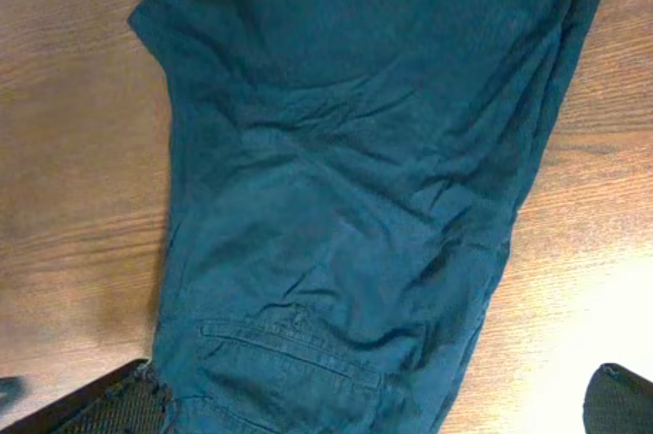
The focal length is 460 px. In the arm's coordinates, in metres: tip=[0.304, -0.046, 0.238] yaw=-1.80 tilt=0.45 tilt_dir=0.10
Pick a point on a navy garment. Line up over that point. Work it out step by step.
Navy garment: at (369, 75)
Spot straight below the gripper: (427, 262)
Error right in the picture ≈ -0.044 m
Error up in the picture ≈ 0.139 m
Picture right, in the arm's axes = (cos(yaw), sin(yaw)) = (cos(-1.80), sin(-1.80)) = (-0.227, -0.974)
Picture up, in the arm's axes = (-sin(yaw), cos(yaw)) = (0.974, -0.227)
Move = error right × picture right + error up × picture up = -0.044 × (-0.227, -0.974) + 0.139 × (0.974, -0.227) = (0.145, 0.011) m
Goal = tip + move = (0.304, -0.046) + (0.145, 0.011) = (0.449, -0.035) m
Length of the move = √(0.145² + 0.011²) = 0.145 m
Lined up to begin with (within 0.02 m)? 0.145 ≥ 0.02, so no
